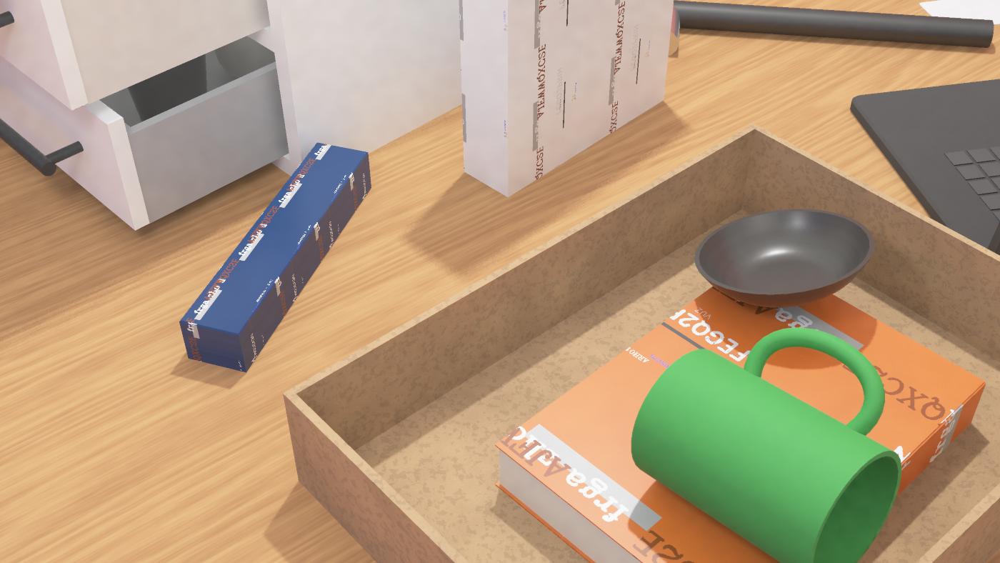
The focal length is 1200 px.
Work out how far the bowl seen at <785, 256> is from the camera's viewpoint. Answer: 79.3 cm
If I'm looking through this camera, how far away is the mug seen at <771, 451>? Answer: 57.3 cm
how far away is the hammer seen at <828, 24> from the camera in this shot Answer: 107.7 cm
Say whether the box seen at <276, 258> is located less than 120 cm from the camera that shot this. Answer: yes
